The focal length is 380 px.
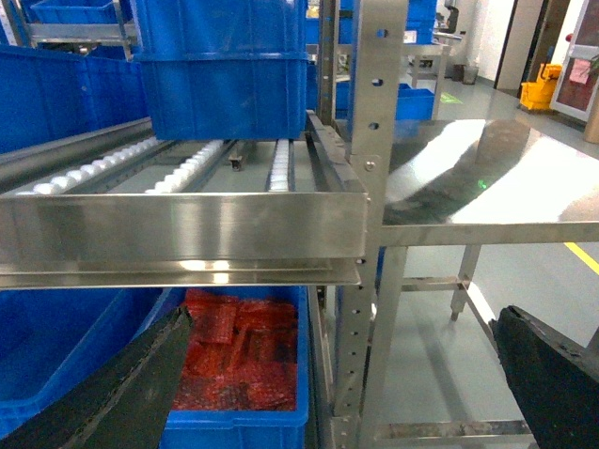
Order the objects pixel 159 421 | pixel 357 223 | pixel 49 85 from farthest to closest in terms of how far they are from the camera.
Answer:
pixel 49 85 → pixel 357 223 → pixel 159 421

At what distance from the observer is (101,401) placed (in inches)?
2.57

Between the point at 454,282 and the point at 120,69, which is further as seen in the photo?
the point at 454,282

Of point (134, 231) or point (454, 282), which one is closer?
point (134, 231)

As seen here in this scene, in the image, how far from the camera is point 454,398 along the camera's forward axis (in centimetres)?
116.3

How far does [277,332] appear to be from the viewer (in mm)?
909

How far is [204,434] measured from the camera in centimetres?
59.6

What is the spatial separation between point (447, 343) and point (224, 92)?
1.153 meters

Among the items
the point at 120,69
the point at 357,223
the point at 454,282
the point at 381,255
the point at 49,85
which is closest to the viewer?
the point at 357,223

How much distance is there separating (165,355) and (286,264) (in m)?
0.314

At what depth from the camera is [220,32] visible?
730 millimetres

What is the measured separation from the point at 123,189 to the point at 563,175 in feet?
2.706

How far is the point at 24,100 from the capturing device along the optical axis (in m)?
0.628

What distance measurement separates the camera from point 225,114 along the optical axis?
31.03 inches

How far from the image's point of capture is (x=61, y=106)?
0.720m

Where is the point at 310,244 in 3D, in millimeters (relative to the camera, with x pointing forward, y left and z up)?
(363, -11, -19)

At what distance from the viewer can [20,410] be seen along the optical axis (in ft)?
1.976

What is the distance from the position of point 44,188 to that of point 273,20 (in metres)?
0.498

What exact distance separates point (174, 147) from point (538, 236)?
741mm

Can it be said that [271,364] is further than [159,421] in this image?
Yes

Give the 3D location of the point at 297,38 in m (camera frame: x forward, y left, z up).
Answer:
(0.733, 0.004, 0.357)

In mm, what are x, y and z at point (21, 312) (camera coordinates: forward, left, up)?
(992, 726, -230)

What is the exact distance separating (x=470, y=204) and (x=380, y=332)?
277mm
